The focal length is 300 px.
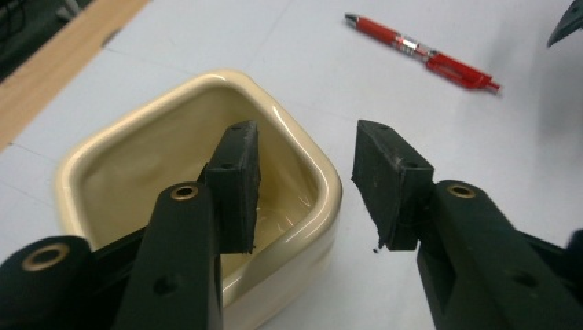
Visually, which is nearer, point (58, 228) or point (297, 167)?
point (297, 167)

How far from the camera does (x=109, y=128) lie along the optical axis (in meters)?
0.110

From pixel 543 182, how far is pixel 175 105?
0.234 m

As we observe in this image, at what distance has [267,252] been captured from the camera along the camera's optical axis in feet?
0.282

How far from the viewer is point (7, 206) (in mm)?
220

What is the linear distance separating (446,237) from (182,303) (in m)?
0.056

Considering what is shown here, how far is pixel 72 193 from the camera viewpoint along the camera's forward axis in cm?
9.9

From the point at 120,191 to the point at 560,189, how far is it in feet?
0.859

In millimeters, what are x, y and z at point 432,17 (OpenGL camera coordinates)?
(134, 142, -283)

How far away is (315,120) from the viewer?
0.237 meters

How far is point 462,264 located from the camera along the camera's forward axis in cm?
5.9

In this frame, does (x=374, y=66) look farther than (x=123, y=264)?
Yes

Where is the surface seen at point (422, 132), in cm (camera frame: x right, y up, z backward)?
(9.9, 2.5, -22.4)

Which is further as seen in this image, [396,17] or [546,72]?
[396,17]

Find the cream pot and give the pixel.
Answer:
(138, 147)

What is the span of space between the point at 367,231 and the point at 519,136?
136mm

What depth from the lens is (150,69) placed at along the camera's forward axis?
277 mm

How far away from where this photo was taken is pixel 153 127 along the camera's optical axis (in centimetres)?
11.9
